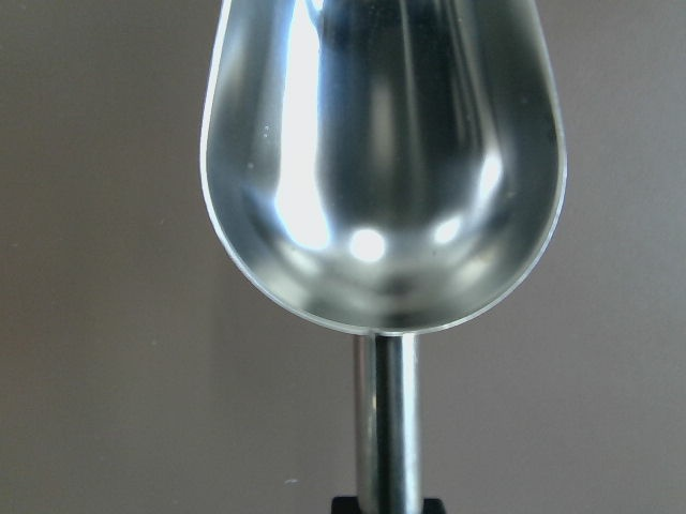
Order the spot at pixel [480, 192] and the spot at pixel [653, 119] by distance to the camera: which is closest? Answer: the spot at pixel [480, 192]
Compute the depth of the spot at pixel [312, 53] in camera coordinates. Measure in cm. Answer: approximately 14.6cm
please estimate depth for the spot at pixel [94, 363]
Measure in cm. Answer: approximately 24.3cm
